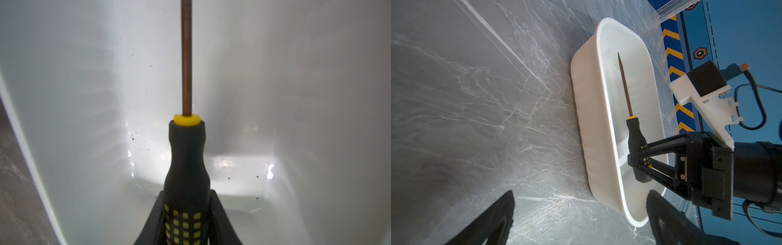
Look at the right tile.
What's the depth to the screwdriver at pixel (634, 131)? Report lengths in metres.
0.213 metres
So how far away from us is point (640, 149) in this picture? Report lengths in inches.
8.2 inches
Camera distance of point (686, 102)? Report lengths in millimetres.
170 millimetres
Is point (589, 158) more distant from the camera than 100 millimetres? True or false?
true
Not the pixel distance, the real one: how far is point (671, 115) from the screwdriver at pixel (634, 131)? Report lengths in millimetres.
425 millimetres
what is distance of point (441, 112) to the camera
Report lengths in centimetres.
10.6 centimetres
